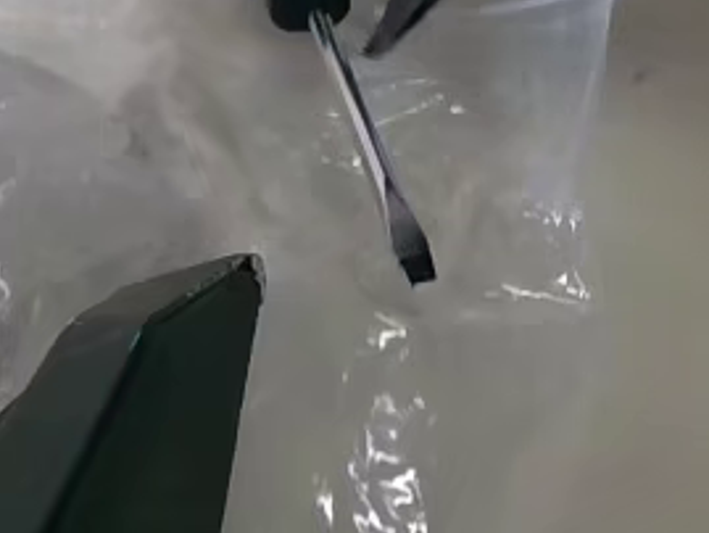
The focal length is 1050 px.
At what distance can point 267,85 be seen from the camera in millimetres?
250

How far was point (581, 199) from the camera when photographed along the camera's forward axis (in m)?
0.232

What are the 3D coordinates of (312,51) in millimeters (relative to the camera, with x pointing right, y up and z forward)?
(-10, 53, 257)

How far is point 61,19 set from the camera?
25.8 cm

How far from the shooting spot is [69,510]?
0.219ft

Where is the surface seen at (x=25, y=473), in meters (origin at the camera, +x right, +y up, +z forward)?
(-0.020, -0.013, 0.069)

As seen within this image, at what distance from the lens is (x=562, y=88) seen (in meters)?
0.254

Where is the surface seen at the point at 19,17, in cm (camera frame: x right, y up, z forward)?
(-7.7, 5.9, 25.7)

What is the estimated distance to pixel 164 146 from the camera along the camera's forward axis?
23.5cm

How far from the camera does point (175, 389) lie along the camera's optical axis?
83 millimetres

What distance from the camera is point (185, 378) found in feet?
0.280

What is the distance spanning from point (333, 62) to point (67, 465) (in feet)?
0.614

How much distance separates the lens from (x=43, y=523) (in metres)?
0.065

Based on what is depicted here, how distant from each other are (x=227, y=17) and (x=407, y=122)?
0.055 metres
